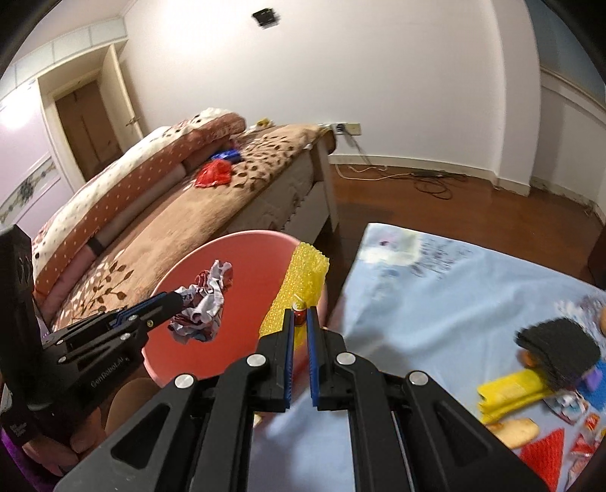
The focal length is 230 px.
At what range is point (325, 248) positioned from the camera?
1065 mm

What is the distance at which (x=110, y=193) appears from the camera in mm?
394

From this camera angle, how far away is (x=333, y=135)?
0.818 m

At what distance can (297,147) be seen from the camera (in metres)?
0.683

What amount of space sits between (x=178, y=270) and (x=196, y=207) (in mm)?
210

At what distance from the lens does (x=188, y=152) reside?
560mm

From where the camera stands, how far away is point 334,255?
102.3 cm

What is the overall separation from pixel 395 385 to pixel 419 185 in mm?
1462

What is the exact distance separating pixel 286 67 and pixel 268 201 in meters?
1.345

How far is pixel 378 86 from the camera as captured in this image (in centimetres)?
112.6

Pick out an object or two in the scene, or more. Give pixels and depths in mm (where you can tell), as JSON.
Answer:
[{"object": "wad", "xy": [205, 303], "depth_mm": 160}, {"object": "yellow foam net", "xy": [299, 288]}, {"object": "light blue cloth", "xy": [436, 303], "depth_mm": 209}, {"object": "yellow wrapper", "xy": [511, 394]}, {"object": "black foam net", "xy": [557, 348]}]

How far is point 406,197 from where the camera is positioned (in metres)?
1.196

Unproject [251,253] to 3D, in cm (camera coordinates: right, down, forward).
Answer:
(-6.7, -0.5, 31.1)

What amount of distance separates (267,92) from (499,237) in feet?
5.859

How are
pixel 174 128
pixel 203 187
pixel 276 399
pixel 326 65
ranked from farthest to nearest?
pixel 326 65 → pixel 174 128 → pixel 203 187 → pixel 276 399

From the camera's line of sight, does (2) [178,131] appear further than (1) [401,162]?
No

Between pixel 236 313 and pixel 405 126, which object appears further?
pixel 405 126

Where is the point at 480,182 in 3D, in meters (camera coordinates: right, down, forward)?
(1.218, -0.501, 1.177)
